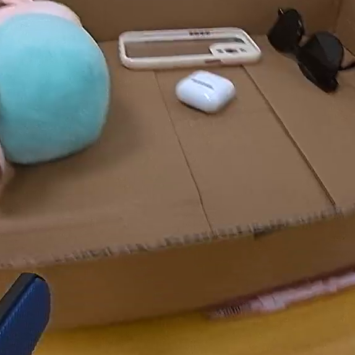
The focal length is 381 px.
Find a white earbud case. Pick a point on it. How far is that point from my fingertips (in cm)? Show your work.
Where the fingertips would meet: pixel (206, 263), depth: about 13.1 cm
White earbud case: pixel (205, 92), depth: about 31.4 cm
Ahead = object depth - fingertip depth = 31.4 - 13.1 = 18.3 cm
Right of the fingertips: about -0.1 cm
Down from the fingertips: about -9.5 cm
Total distance = sqrt(ahead^2 + right^2 + down^2) = sqrt(18.3^2 + (-0.1)^2 + (-9.5)^2) = 20.6 cm
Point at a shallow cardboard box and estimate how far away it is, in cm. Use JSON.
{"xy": [189, 265], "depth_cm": 13.9}
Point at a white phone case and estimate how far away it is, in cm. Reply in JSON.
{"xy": [189, 47], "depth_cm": 40.2}
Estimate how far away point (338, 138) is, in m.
0.310
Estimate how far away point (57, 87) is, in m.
0.207
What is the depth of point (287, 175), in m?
0.271
